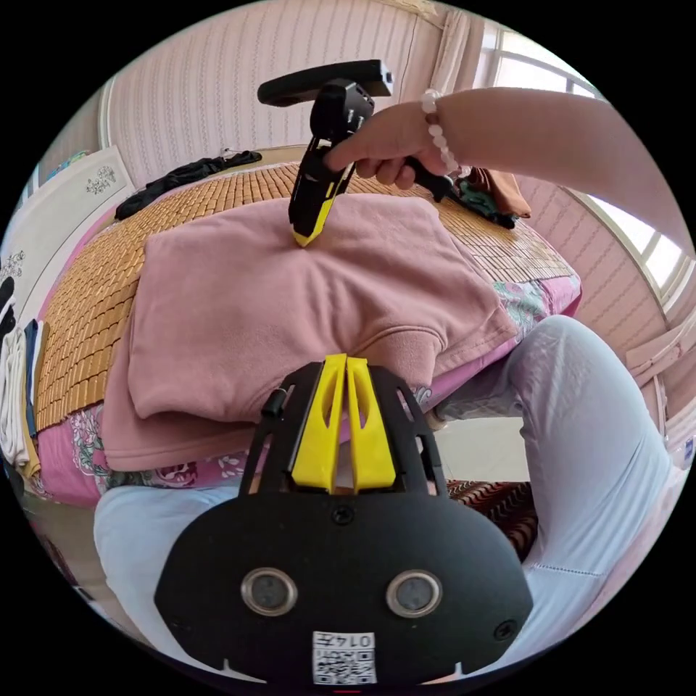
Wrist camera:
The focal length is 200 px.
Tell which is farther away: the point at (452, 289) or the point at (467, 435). The point at (467, 435)
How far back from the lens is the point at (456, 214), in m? Approx. 0.474m
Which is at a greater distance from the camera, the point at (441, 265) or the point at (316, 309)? The point at (441, 265)
